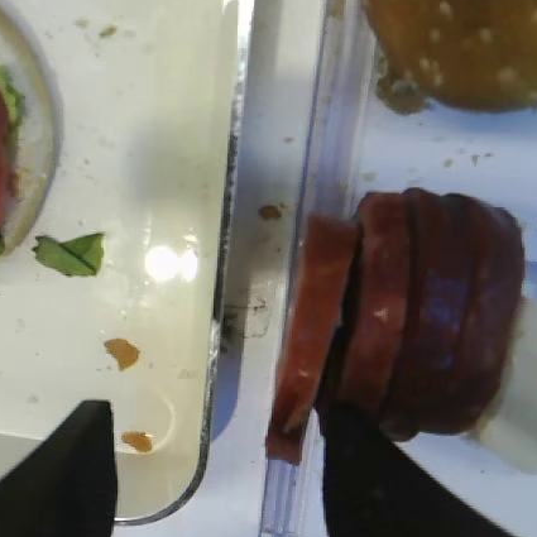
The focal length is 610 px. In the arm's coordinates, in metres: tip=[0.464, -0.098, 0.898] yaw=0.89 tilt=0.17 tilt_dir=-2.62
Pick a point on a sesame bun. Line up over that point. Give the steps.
Sesame bun: pixel (479, 52)
Going straight down, the gripper lands at: (259, 301)
Offset right in the picture ≈ 0.043 m
Offset up in the picture ≈ 0.073 m
Picture right, in the arm's axes = (cos(yaw), sin(yaw)) = (cos(0.89), sin(0.89)) = (0.629, 0.777)
Picture up, in the arm's axes = (-sin(yaw), cos(yaw)) = (-0.777, 0.629)
Move = offset right × picture right + offset up × picture up = 0.043 × (0.629, 0.777) + 0.073 × (-0.777, 0.629) = (-0.030, 0.079) m
Target = tip + move = (0.464, -0.098) + (-0.030, 0.079) = (0.434, -0.019) m
Length of the move = √((-0.030)² + 0.079²) = 0.085 m
Already lined up (within 0.02 m)? 0.085 ≥ 0.02, so no
